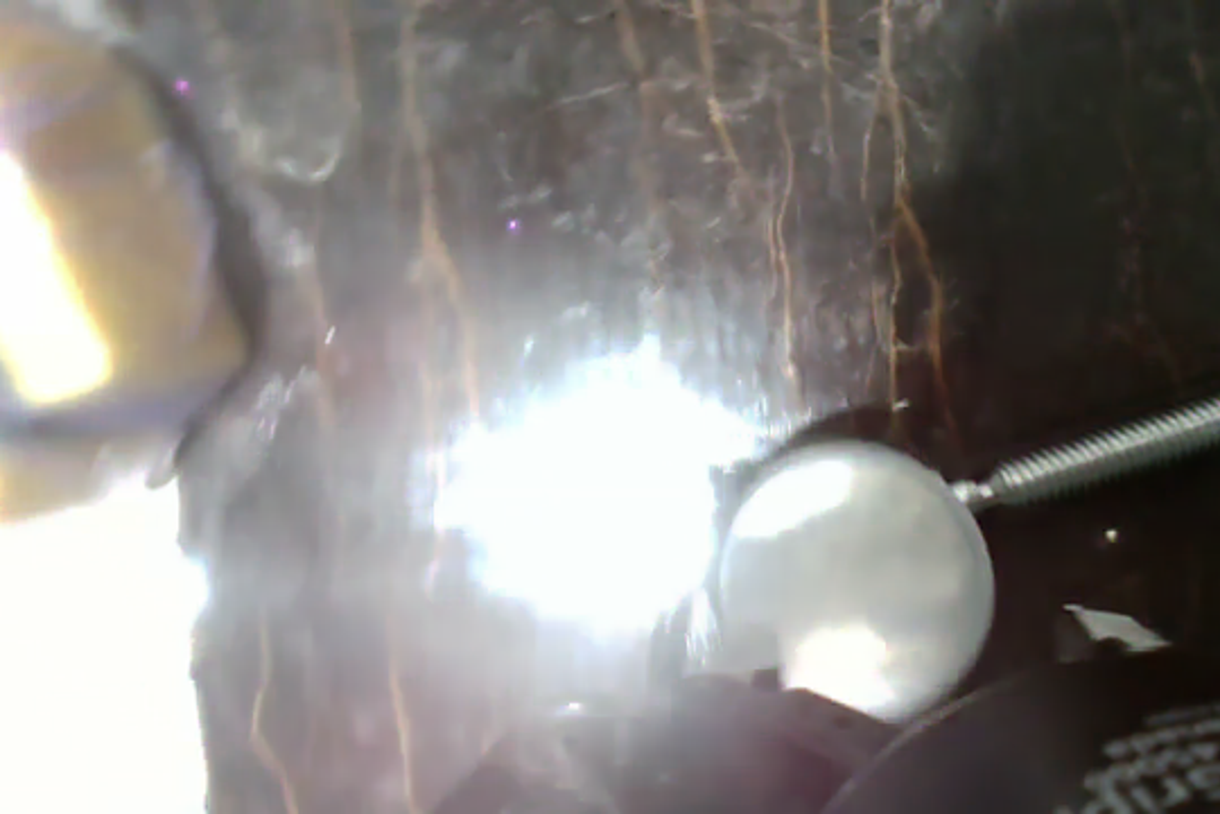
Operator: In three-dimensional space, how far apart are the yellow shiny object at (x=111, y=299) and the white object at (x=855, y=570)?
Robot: 20 centimeters
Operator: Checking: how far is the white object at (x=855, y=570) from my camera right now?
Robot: 25 centimeters
